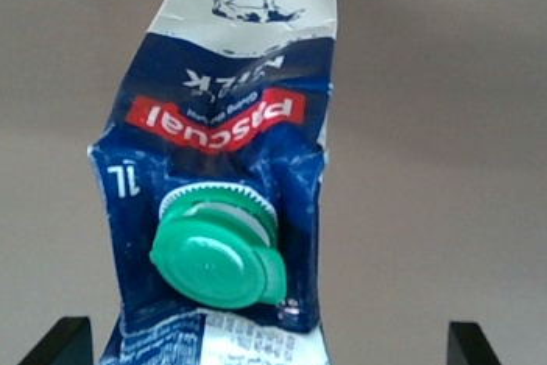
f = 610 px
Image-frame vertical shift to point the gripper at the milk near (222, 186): up
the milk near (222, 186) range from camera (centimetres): 15
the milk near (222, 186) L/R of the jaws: left
